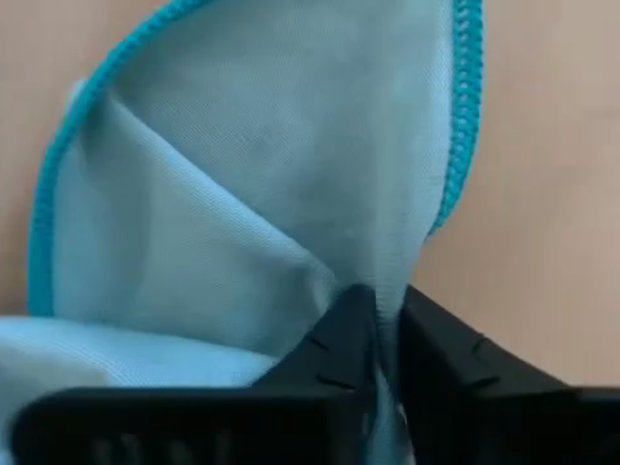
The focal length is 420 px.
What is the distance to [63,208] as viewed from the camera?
0.101 meters

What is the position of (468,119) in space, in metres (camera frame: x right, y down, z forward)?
(0.037, -0.026, 0.094)

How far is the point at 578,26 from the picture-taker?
0.324ft

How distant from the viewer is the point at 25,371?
0.299 ft

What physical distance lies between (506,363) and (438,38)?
67 mm

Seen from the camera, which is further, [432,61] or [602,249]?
[602,249]

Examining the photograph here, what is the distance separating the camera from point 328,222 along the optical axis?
0.100m

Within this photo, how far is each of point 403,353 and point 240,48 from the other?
76mm

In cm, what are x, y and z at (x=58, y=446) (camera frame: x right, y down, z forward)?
(-2.2, 1.9, 3.8)

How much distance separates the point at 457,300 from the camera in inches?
4.45

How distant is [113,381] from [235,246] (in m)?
0.038

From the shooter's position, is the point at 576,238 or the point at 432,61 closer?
the point at 432,61

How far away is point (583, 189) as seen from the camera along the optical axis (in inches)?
4.25

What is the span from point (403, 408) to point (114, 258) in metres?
0.076

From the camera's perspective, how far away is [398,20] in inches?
3.61

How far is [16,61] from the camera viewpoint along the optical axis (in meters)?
0.095

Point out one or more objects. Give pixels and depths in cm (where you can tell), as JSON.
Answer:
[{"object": "teal hem", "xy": [450, 194]}, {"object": "cloth", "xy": [308, 194], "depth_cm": 10.0}]
